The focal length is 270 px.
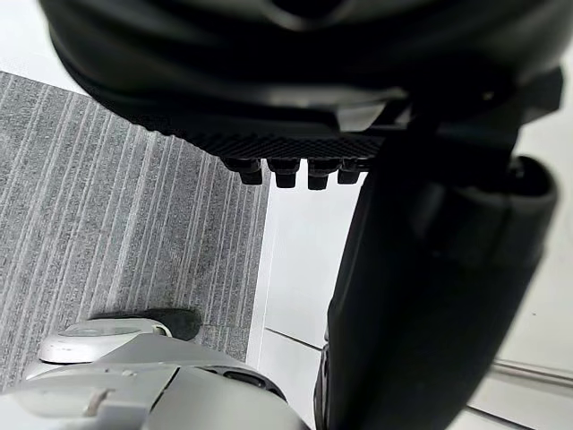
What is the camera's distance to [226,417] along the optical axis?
0.289ft

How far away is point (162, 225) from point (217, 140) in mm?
592

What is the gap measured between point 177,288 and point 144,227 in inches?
5.83

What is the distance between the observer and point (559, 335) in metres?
0.13

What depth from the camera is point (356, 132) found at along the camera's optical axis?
58mm

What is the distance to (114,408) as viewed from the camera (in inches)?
3.25

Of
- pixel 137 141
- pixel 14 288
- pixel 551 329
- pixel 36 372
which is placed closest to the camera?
pixel 551 329

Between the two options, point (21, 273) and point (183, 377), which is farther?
point (21, 273)

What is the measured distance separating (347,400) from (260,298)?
57.1cm

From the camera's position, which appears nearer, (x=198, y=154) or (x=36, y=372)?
(x=36, y=372)

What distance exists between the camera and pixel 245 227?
26.37 inches

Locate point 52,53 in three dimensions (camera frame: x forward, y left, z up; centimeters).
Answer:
(46.8, 43.5, 30.8)

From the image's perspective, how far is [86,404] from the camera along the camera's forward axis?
3.31 inches

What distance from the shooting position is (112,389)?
0.09m

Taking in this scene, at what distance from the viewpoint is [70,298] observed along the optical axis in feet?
1.66

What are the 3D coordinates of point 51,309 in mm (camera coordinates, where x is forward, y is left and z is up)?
(493, 454, -151)

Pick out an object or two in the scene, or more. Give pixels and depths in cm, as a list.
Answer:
- grey striped floor (117, 225): 55.7 cm

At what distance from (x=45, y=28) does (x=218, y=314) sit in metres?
0.60
